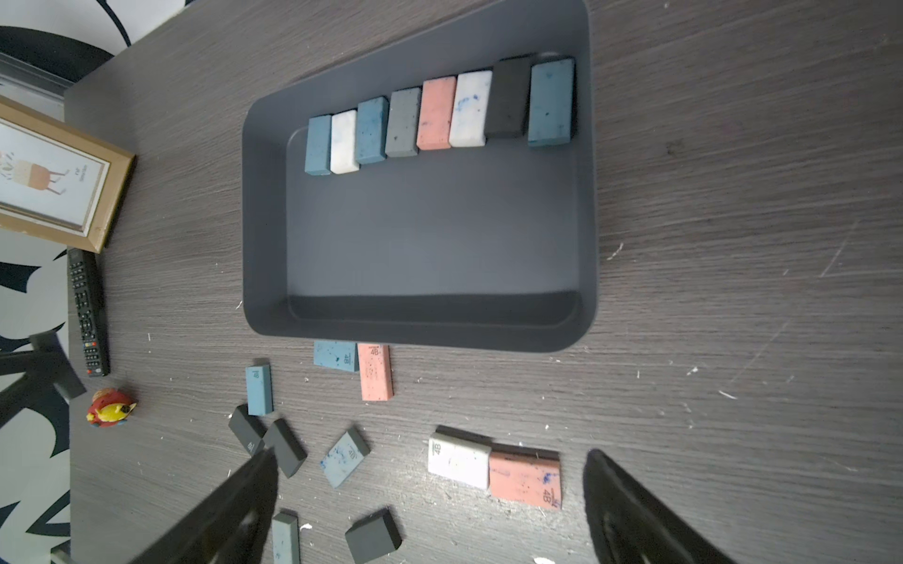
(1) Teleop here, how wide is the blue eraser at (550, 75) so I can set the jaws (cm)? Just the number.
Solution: 2.6
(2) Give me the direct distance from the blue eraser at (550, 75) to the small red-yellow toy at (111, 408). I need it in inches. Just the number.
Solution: 23.9
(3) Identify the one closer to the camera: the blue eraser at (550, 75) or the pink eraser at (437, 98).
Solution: blue eraser
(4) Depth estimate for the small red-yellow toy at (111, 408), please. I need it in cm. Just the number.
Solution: 41.2
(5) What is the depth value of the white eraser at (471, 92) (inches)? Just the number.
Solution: 8.5
